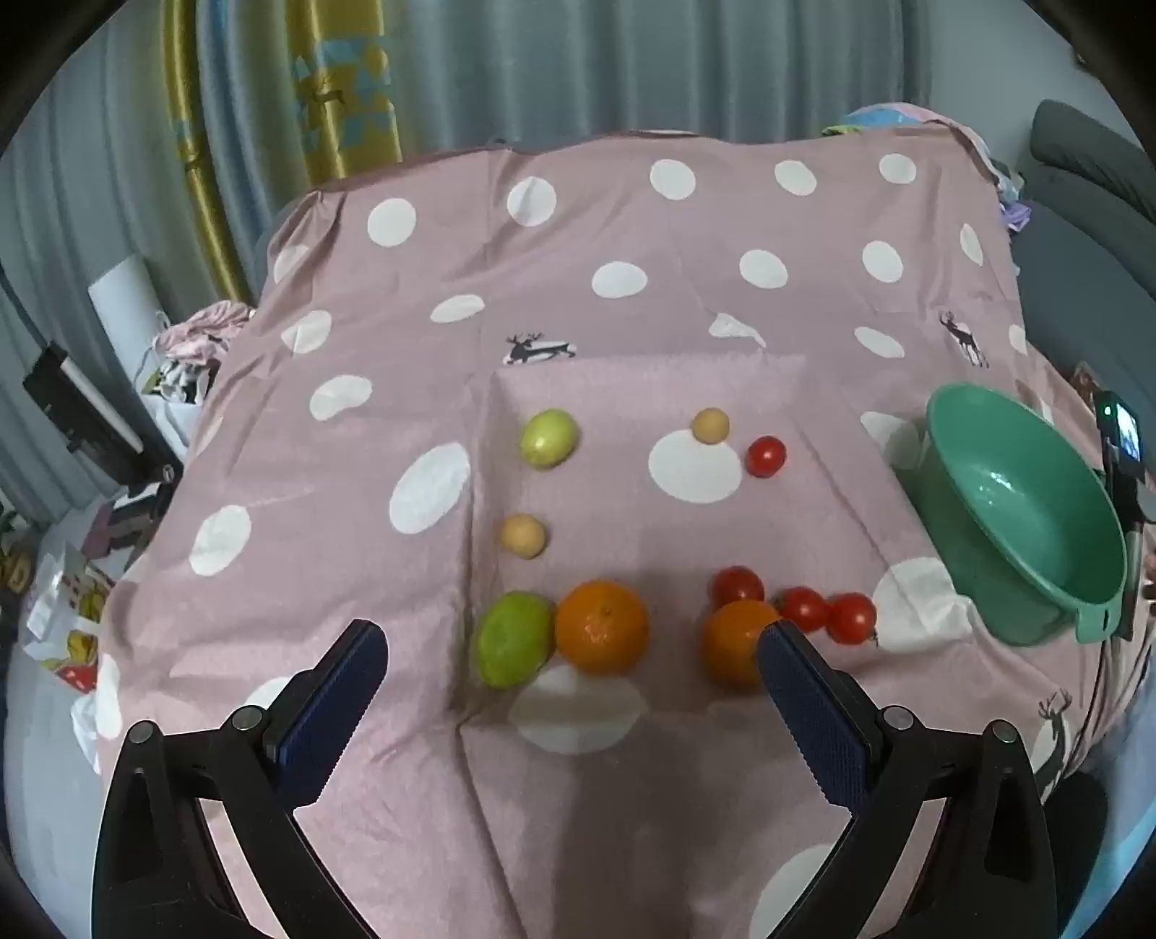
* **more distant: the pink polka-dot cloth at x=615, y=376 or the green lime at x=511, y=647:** pink polka-dot cloth
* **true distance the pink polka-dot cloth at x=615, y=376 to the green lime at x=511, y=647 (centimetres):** 23.1
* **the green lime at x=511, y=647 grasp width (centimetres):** 4.0
